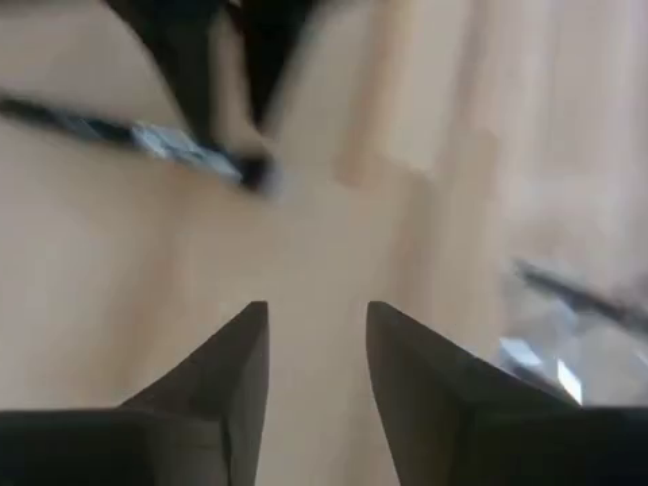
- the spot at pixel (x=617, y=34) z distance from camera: 367 mm
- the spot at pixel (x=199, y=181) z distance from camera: 210 mm
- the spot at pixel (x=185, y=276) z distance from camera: 201 mm
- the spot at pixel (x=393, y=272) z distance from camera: 250 mm
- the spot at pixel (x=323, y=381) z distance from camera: 223 mm
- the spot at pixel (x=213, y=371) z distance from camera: 66 mm
